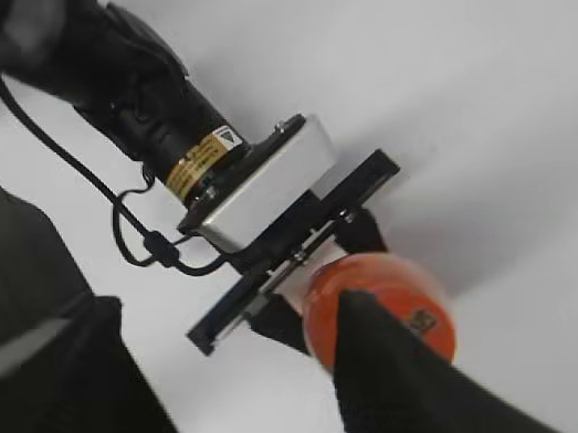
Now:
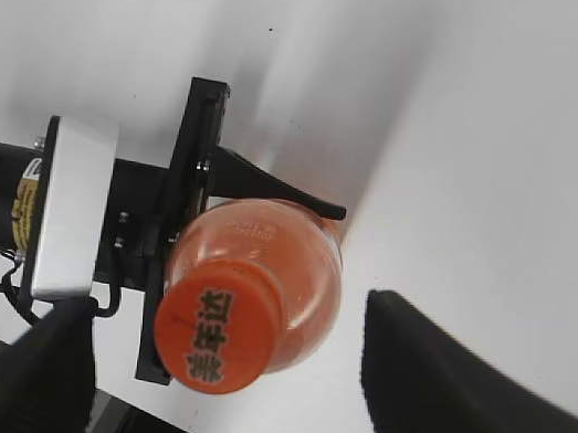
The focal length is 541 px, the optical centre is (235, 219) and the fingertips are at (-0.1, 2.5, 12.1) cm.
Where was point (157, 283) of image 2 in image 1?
[254, 276]
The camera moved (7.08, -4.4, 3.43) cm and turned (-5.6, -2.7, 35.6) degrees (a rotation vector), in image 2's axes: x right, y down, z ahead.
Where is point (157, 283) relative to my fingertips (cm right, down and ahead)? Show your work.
Same point in image 1: (254, 276)
Lens distortion: small
Corrected for the turn = (254, 276) rotated by (5.6, 2.7, -35.6) degrees = (292, 197)
Disparity in x = 292 - 157 = 135 px
Pixels from centre = 292 - 235 = 57 px
Depth = (focal length × move right - pixels from centre × move ahead) / disparity = (541 × 7.08 - 57 × 3.43) / 135 = (3830.28 - 195.51) / 135 = 3634.77 / 135 = 26.9 cm
Right of the camera = (x - centre x) × depth / focal length = (157 - 235) × 26.9 / 541 = -3.9 cm
Down from the camera = (y - centre y) × depth / focal length = (283 - 219) × 26.9 / 541 = 3.2 cm
From the fingertips = (right, down, depth) - fingertips = (-3.9, 3.2, 26.9) - (-0.1, 2.5, 12.1) = (-3.8, 0.7, 14.8) cm
Between the fingers? no
